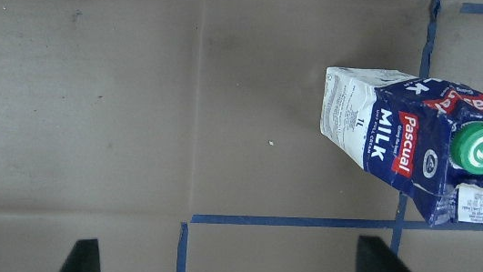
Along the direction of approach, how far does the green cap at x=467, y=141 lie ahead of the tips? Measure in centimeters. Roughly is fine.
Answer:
9cm or so.
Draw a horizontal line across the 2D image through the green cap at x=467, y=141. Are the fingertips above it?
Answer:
No.
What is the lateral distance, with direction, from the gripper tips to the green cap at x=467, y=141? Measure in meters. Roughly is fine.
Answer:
Something like 0.15m right.
